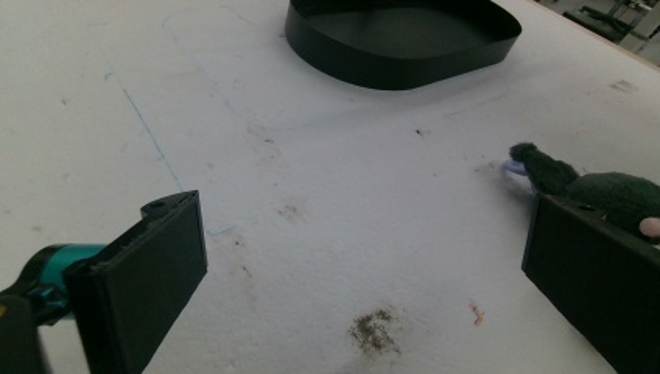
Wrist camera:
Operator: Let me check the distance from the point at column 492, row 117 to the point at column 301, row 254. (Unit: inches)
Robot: It comes to 8.9 in.
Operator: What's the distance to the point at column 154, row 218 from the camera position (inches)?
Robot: Close to 2.9 in.
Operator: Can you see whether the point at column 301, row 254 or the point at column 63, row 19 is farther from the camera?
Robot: It would be the point at column 63, row 19.
